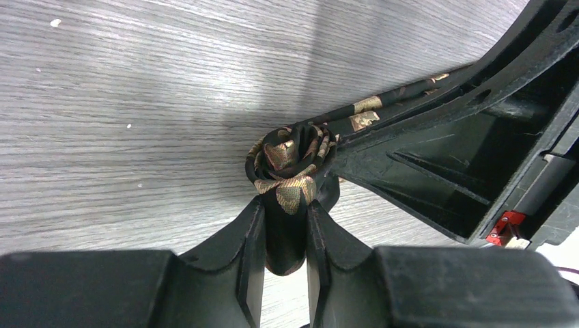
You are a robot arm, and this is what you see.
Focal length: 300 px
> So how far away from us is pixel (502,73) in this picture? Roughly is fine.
The depth is 4 in.
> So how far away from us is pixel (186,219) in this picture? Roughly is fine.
The depth is 7 in.
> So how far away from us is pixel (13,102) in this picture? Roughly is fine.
The depth is 4 in.
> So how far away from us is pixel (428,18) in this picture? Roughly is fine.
The depth is 9 in.
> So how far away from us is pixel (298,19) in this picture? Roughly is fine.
The depth is 7 in.
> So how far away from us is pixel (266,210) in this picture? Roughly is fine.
The depth is 5 in.
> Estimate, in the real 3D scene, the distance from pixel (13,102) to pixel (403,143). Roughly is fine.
About 6 in apart.
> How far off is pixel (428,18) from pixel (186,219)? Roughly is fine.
roughly 9 in
